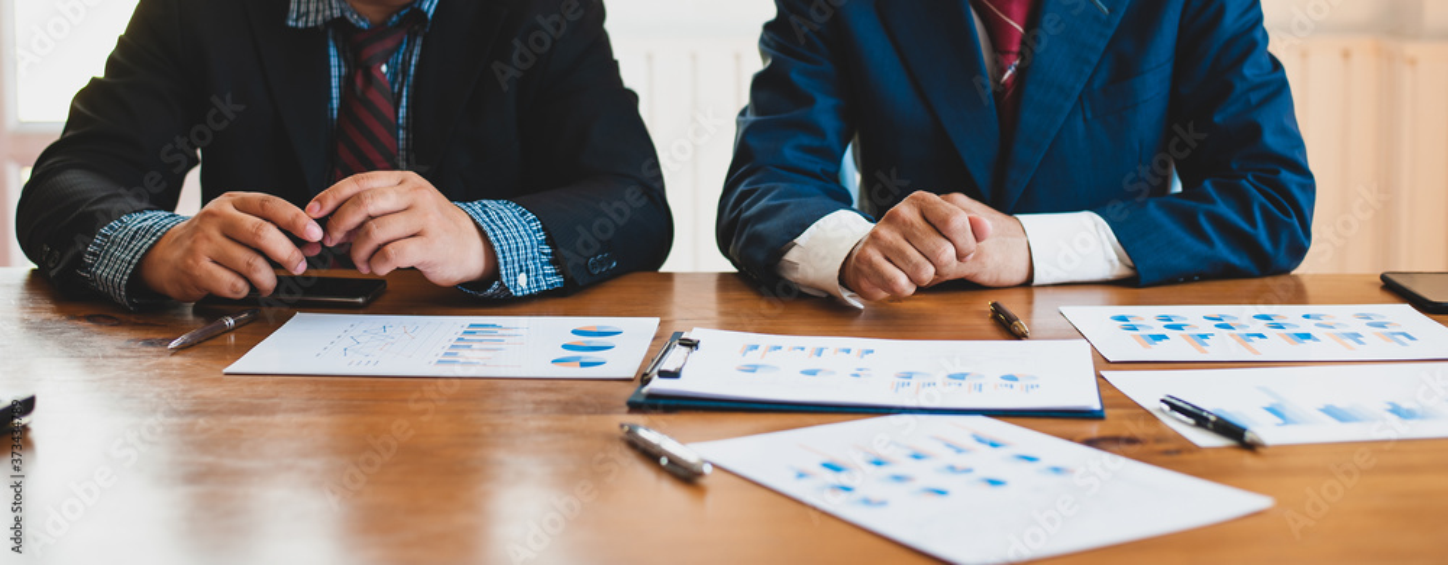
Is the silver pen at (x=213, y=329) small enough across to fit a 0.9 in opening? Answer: yes
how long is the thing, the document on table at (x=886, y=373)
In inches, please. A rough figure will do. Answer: 11 in
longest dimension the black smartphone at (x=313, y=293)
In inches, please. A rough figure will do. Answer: 6 in
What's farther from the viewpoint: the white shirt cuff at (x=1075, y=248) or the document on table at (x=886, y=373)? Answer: the white shirt cuff
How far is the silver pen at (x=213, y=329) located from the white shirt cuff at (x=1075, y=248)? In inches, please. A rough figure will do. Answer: 27 in
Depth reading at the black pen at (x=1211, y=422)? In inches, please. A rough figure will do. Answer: 31 in
